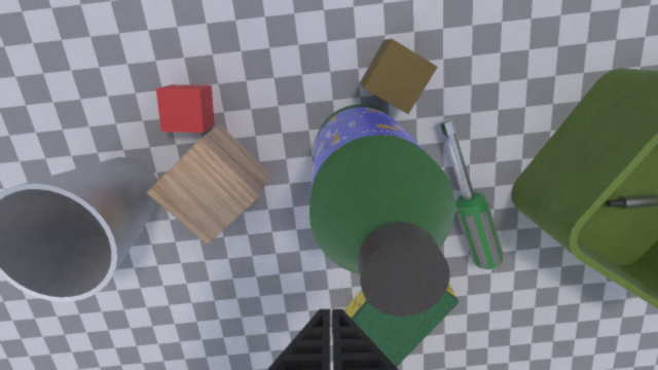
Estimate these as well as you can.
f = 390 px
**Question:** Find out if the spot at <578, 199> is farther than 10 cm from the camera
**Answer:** Yes.

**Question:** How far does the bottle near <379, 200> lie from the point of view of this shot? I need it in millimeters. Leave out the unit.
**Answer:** 149

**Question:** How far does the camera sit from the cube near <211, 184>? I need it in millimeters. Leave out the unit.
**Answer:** 247

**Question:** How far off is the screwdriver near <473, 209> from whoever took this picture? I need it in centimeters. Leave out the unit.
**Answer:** 29

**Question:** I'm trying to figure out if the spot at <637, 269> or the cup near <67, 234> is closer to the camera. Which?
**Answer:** cup near <67, 234>

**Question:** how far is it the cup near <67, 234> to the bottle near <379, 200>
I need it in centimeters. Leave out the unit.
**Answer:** 23

